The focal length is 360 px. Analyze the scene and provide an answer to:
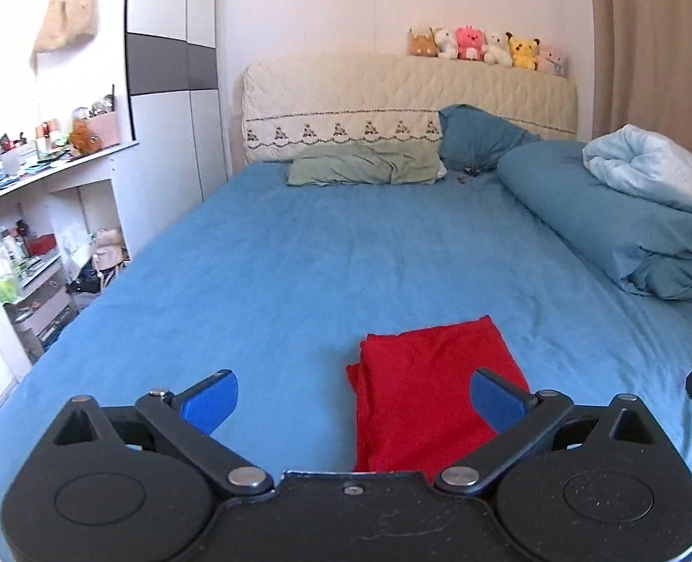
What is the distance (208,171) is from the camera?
1.677m

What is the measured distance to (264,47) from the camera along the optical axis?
1631 mm

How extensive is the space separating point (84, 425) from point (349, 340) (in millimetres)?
492

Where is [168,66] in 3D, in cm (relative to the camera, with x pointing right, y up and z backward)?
(-76.5, 92.3, -119.4)

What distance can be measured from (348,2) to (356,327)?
1808 millimetres

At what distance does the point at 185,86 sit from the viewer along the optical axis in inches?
54.23

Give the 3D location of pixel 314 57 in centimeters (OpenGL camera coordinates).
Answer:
(-17.1, 115.7, -159.4)

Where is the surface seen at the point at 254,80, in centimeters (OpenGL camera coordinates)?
(-48.8, 106.4, -164.7)

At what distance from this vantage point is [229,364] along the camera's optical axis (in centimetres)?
51.3

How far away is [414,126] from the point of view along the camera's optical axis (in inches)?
64.76

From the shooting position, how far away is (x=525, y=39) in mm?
1446

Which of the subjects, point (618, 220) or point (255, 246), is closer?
point (618, 220)

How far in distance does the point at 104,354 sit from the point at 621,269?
1.037m

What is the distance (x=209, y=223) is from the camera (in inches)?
41.44

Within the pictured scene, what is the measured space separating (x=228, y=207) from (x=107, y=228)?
0.470 m

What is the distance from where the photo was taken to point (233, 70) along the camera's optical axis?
169.7 centimetres

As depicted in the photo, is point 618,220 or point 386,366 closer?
point 386,366

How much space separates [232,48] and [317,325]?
6.026 ft

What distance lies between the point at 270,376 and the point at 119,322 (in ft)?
1.173

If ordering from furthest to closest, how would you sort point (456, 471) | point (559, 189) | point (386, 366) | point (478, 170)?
point (478, 170) → point (559, 189) → point (386, 366) → point (456, 471)

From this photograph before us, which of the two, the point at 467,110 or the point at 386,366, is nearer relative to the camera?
the point at 386,366

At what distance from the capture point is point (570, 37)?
1.372m

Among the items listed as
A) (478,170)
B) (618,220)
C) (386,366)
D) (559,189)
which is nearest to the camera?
(386,366)
